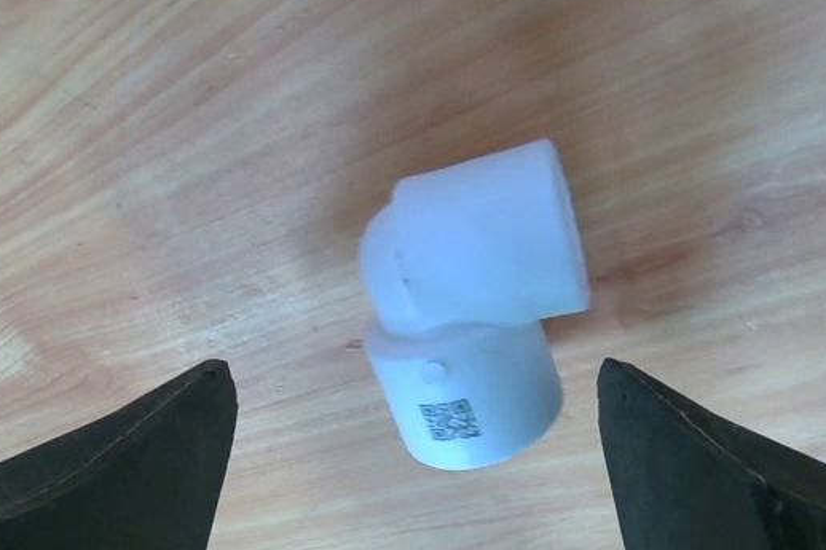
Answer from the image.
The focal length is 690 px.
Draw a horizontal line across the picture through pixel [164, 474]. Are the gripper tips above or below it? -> above
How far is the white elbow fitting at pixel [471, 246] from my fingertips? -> 4.0 centimetres
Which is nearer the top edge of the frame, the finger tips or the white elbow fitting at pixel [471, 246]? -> the white elbow fitting at pixel [471, 246]
